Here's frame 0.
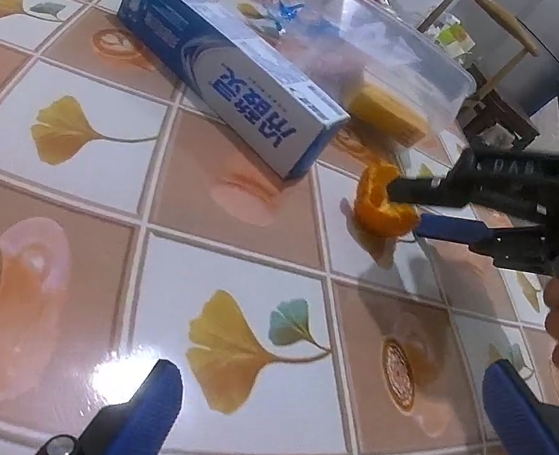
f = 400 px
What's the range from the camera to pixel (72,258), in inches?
Roughly 5.7 in.
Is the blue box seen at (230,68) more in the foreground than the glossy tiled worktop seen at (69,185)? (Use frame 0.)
No
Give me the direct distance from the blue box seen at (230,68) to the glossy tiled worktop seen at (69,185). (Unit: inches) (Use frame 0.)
roughly 4.9 in
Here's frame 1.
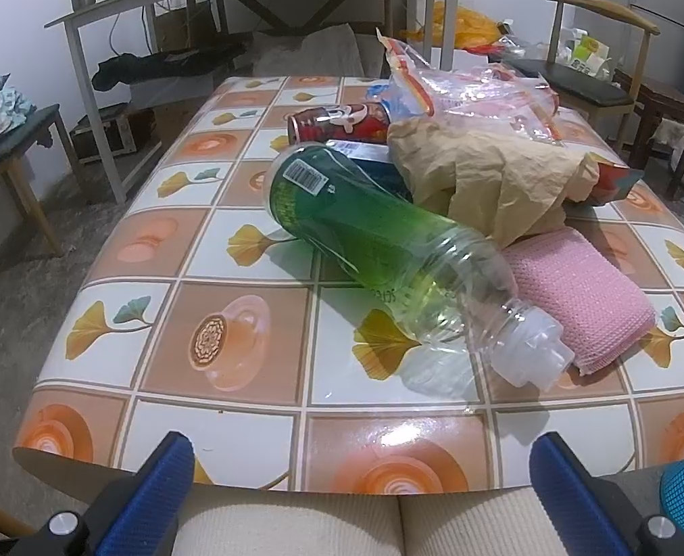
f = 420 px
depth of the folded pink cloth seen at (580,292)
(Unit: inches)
Roughly 8.7 in from the viewpoint.
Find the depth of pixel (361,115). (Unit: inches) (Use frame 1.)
Around 14.2 in.
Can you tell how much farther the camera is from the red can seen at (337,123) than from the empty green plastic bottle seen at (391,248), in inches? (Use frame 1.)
5.6 in behind.
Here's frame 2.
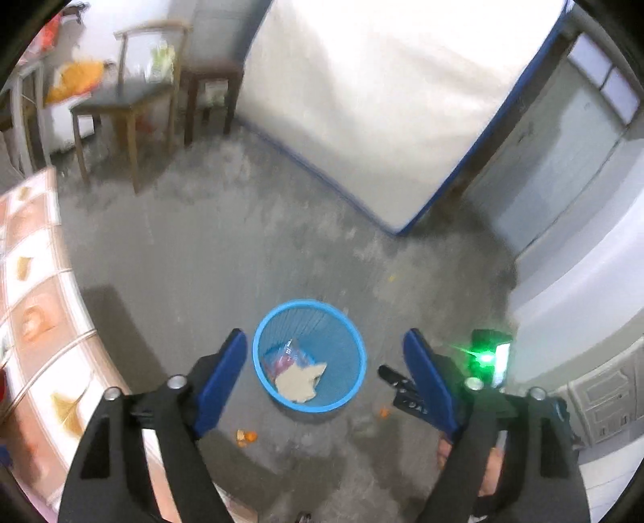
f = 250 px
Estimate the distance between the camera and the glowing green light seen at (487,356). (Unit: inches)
6.9 in, roughly.
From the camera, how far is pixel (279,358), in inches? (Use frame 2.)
25.2 in or so.
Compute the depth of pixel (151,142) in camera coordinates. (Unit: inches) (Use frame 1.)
It's roughly 67.1 in from the lens.
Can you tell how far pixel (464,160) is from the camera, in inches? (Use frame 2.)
The depth is 33.0 in.
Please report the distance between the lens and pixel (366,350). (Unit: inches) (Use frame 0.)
It's 7.6 in away.
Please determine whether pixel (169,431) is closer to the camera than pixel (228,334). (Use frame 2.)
Yes
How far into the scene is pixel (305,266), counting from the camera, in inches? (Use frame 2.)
It's roughly 35.3 in from the lens.
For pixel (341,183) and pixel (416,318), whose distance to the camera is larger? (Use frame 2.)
pixel (341,183)
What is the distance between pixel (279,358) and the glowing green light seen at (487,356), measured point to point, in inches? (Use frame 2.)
About 22.1 in apart.
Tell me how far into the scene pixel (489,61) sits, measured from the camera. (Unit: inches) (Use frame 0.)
Roughly 63.8 in.
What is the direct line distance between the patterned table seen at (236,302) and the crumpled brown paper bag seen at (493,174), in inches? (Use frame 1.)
Best guess: 7.2 in.
